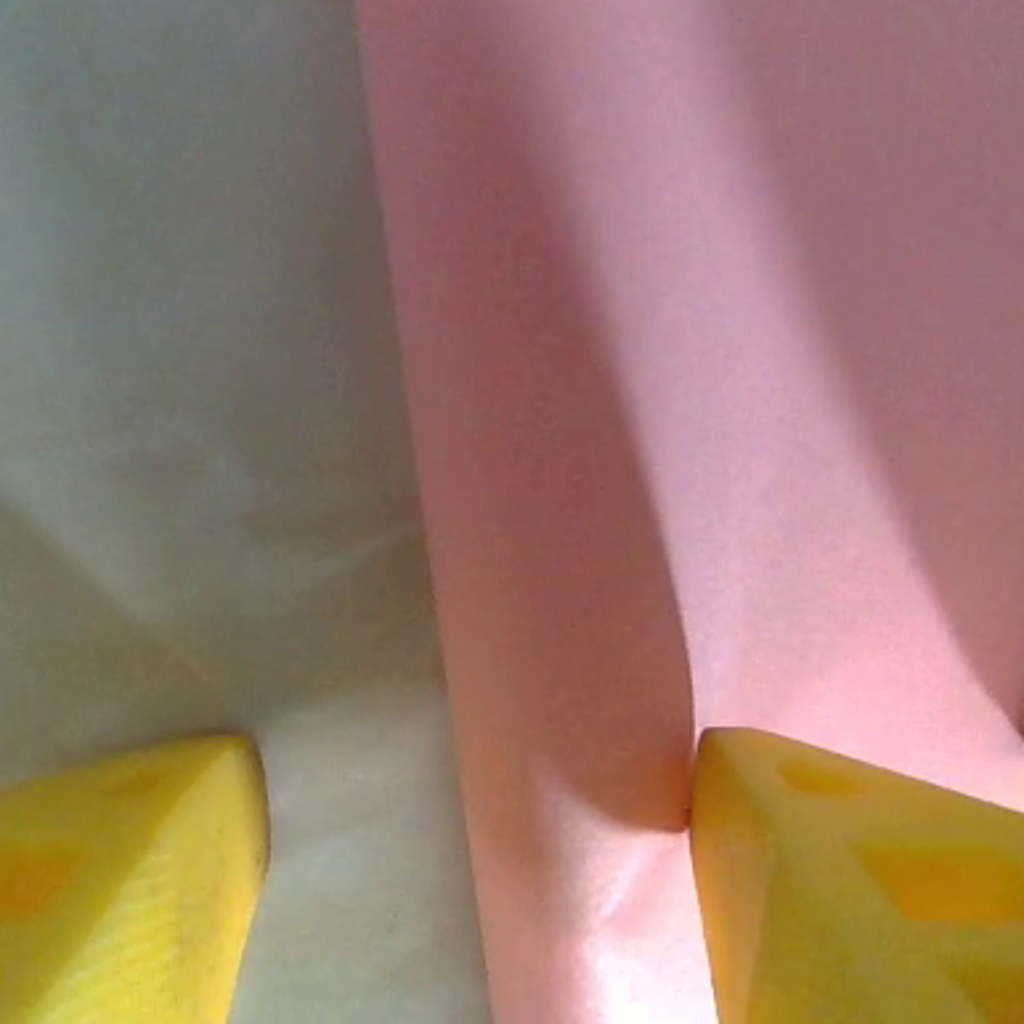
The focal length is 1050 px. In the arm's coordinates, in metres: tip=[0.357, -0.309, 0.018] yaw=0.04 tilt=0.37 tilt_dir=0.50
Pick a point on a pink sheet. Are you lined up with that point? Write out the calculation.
Pink sheet: at (826, 96)
Spot straight below the gripper: (463, 761)
Error right in the image ≈ 0.031 m
Error up in the image ≈ 0.059 m
Image right, in the arm's axes = (cos(yaw), sin(yaw)) = (cos(0.04), sin(0.04)) = (0.999, 0.040)
Image up, in the arm's axes = (-sin(yaw), cos(yaw)) = (-0.040, 0.999)
Move = error right × image right + error up × image up = 0.031 × (0.999, 0.040) + 0.059 × (-0.040, 0.999) = (0.029, 0.060) m
New position = tip + move = (0.357, -0.309) + (0.029, 0.060) = (0.386, -0.249) m
Length of the move = √(0.029² + 0.060²) = 0.067 m
Lined up (within 0.02 m)? 0.067 ≥ 0.02, so no
